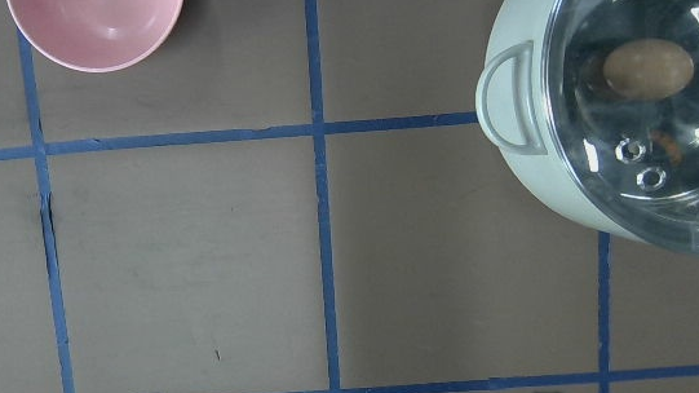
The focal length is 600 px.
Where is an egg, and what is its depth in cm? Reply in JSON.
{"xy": [647, 69], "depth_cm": 42.3}
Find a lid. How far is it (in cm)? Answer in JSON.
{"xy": [624, 49], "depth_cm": 43.2}
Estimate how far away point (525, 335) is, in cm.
52.7
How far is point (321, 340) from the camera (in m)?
0.53
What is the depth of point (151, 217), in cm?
51.9
